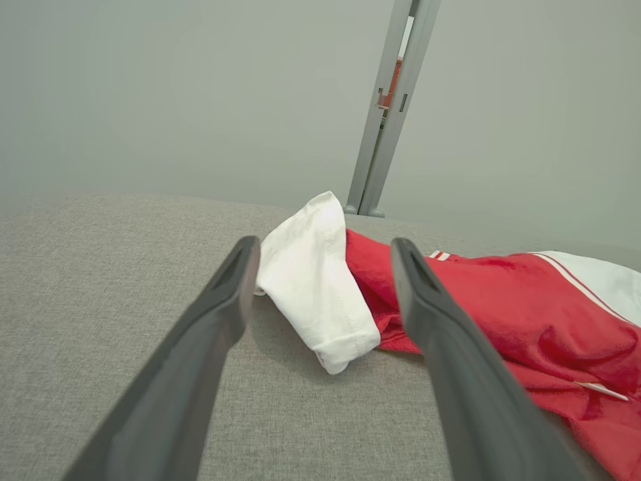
Which is farther out, point (415, 64) or point (354, 425)?
Point (415, 64), by depth.
Estimate the true distance between point (415, 64) and point (117, 17).
Somewhere around 54.1 centimeters.
What's the camera depth reading for point (256, 97)?
About 61.6 centimeters from the camera.
